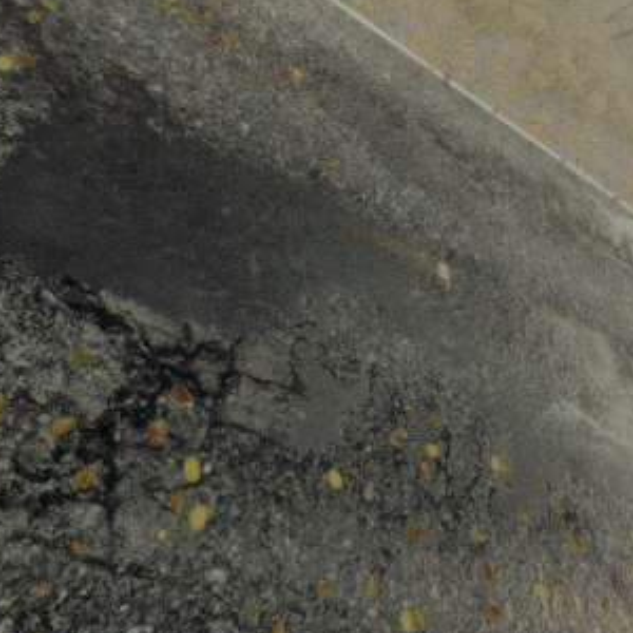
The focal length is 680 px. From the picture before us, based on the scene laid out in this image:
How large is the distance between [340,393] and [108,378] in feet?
6.18

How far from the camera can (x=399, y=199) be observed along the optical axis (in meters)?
7.26

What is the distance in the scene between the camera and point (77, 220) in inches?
196

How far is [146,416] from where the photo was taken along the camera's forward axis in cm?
481

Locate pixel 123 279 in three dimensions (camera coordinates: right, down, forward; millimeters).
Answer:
(-1324, -307, 5017)

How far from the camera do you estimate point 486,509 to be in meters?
6.32

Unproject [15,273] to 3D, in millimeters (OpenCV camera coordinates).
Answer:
(-1873, -325, 4613)

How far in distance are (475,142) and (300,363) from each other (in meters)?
4.84

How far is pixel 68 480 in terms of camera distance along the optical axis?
443 centimetres

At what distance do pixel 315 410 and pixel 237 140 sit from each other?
2504 millimetres

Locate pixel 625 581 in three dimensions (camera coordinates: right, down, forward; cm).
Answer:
(319, 264, 712)

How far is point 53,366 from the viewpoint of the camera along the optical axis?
180 inches

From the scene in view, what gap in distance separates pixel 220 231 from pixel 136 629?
108 inches

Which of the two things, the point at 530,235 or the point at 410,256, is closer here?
the point at 410,256

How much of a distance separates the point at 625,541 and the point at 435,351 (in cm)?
302

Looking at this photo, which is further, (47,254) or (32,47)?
(32,47)

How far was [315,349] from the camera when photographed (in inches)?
228

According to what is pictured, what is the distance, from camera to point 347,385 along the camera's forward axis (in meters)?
5.87

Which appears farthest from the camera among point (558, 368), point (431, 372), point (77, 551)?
point (558, 368)

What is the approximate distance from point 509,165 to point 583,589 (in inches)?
210

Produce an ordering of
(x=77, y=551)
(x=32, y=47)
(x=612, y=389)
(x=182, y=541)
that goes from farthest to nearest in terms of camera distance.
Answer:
(x=612, y=389) → (x=32, y=47) → (x=182, y=541) → (x=77, y=551)

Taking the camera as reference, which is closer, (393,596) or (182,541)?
(182,541)

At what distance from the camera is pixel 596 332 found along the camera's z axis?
28.3 feet
